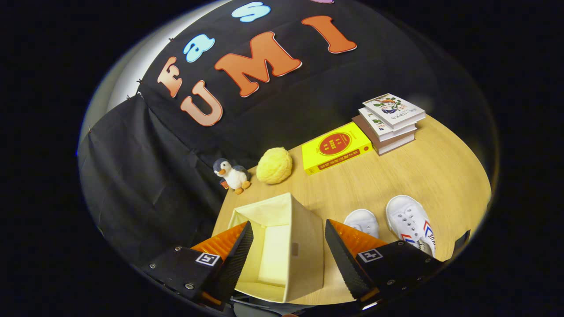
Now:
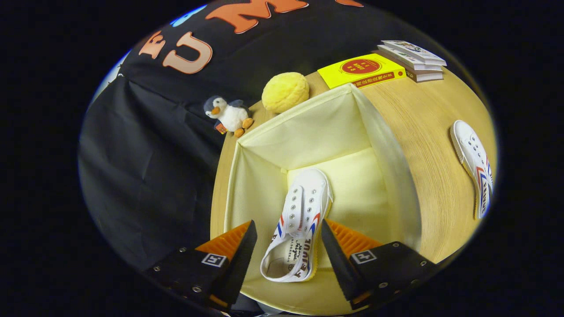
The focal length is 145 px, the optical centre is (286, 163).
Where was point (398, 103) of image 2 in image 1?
[352, 182]
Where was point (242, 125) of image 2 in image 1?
[241, 186]
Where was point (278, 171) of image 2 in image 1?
[259, 226]
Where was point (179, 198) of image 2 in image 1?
[181, 230]
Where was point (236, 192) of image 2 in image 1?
hidden
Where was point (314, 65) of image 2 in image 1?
[304, 136]
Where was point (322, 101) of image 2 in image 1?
[274, 201]
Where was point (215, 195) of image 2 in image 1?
[214, 234]
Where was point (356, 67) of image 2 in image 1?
[330, 145]
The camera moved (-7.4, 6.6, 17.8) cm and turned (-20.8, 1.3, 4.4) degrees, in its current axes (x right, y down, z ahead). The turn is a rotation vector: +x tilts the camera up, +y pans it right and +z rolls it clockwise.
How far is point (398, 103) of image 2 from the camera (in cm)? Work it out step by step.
Same point in image 1: (352, 182)
Lens distortion: too large to triangulate
Depth by eye ≈ 24.2 cm
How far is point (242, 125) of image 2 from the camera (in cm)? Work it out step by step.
Same point in image 1: (241, 186)
Lens distortion: too large to triangulate
Depth by eye ≈ 58.1 cm
